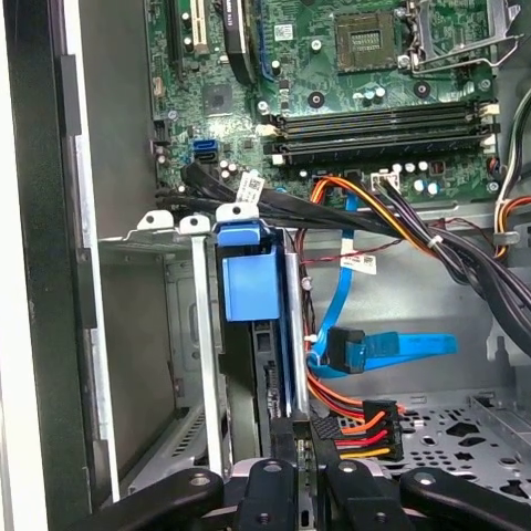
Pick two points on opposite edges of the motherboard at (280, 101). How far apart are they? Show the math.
Actual span ~ 24.0 cm
Edges: (153, 101), (493, 101)
Span in the image = 493 - 153 = 340 px
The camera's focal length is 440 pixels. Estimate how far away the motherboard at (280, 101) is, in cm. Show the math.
Depth = focal length * actual span / span in the image = 440 * 24.0 / 340 = 31.1 cm
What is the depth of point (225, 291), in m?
0.177
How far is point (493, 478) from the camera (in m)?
0.216
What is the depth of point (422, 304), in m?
0.328
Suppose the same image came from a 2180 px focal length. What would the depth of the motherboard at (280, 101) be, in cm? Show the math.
Depth = focal length * actual span / span in the image = 2180 * 24.0 / 340 = 153.9 cm
